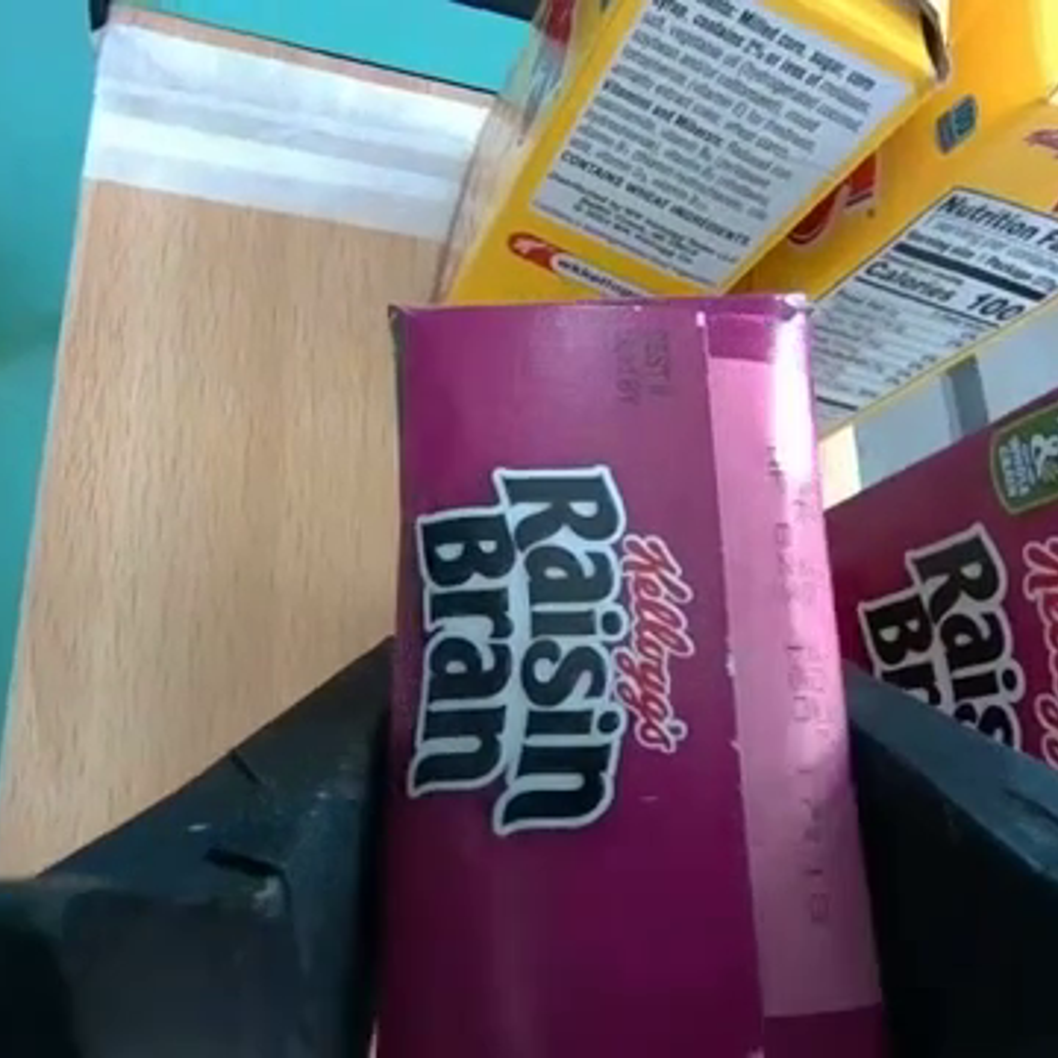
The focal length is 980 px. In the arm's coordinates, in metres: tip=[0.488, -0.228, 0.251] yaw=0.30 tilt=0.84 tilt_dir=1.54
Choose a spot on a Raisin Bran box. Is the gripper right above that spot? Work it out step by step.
Raisin Bran box: pixel (601, 677)
Going straight down, the gripper lands at: (646, 684)
Gap right in the image ≈ -0.017 m
Gap up in the image ≈ -0.007 m
Image right, in the arm's axes = (cos(yaw), sin(yaw)) = (cos(0.30), sin(0.30)) = (0.955, 0.296)
Image up, in the arm's axes = (-sin(yaw), cos(yaw)) = (-0.296, 0.955)
Move = gap right * image right + gap up * image up = -0.017 * (0.955, 0.296) + (-0.007) * (-0.296, 0.955) = (-0.014, -0.012) m
Target = tip + move = (0.488, -0.228) + (-0.014, -0.012) = (0.474, -0.240) m
Distance to move = sqrt((-0.014)^2 + (-0.012)^2) = 0.018 m
Lined up (within 0.02 m)? 0.018 < 0.02, so yes
